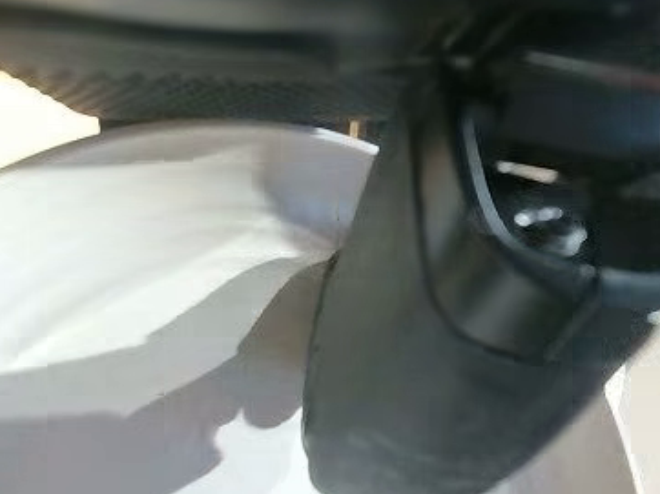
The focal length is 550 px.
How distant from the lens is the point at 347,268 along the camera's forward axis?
0.067 metres

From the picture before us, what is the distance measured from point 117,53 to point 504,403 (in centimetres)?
5.8

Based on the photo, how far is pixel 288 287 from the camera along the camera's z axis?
0.108 m

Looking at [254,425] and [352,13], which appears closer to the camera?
[352,13]

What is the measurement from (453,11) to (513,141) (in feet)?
0.045

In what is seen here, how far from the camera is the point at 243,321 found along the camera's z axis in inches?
4.25

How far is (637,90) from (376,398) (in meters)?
0.044

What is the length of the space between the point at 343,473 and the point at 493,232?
0.163 ft

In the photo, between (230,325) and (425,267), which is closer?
(425,267)

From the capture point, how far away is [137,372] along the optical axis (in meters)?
0.105

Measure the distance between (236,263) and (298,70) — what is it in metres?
0.050

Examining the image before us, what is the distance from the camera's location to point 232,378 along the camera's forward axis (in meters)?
0.110

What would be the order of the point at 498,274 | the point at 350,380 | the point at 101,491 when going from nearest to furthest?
the point at 498,274, the point at 350,380, the point at 101,491

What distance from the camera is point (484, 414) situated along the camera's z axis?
63 millimetres

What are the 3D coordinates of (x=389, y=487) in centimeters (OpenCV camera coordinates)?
(0.8, 3.5, 7.8)

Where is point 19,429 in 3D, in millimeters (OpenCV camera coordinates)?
(-56, 33, 97)

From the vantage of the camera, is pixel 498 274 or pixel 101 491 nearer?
pixel 498 274

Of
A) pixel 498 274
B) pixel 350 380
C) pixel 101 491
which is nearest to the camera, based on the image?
pixel 498 274

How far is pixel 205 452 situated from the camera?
0.109m

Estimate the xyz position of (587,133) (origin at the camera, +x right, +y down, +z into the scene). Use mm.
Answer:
(25, -11, 55)

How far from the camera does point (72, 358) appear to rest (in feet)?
0.328

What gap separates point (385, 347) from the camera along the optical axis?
0.064m

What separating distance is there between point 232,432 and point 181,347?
0.83 inches
